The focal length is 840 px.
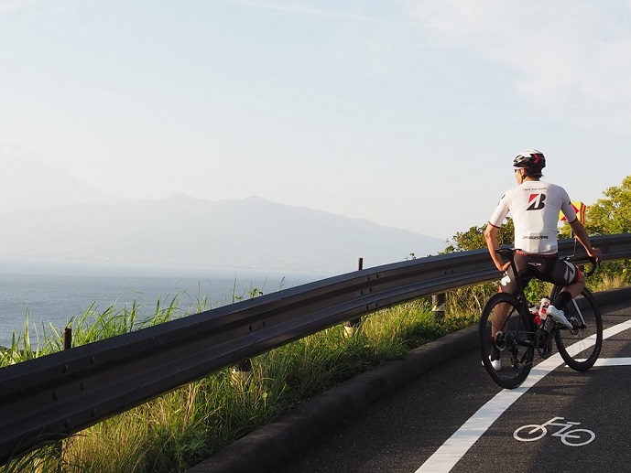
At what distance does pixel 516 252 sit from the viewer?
295 inches

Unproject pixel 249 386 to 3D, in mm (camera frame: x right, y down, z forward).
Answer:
(-458, 1044, 5820)

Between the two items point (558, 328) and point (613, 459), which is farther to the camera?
point (558, 328)

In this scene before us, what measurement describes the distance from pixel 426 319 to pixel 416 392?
2.17 metres

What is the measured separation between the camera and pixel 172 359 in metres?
4.82

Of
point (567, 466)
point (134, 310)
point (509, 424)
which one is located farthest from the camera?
point (134, 310)

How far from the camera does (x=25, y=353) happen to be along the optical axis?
5901mm

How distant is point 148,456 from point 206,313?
3.31 ft

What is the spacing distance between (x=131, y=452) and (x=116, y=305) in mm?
2423

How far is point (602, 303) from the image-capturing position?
1225cm

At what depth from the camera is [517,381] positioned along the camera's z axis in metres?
6.98

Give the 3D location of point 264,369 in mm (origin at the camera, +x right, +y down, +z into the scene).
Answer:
(-382, 990, 6246)

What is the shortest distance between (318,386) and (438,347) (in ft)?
6.63

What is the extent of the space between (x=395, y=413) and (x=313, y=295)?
1210mm

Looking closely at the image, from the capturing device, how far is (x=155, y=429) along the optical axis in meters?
4.90

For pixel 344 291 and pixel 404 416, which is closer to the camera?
pixel 404 416

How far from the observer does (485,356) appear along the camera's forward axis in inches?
272

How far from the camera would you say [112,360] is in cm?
427

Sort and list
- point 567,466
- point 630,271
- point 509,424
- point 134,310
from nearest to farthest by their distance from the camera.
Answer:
1. point 567,466
2. point 509,424
3. point 134,310
4. point 630,271

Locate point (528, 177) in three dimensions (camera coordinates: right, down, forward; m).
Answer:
(1.91, -0.53, 7.51)

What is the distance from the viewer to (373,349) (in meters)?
7.39

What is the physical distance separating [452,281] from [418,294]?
0.91 m

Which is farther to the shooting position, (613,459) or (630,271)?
(630,271)
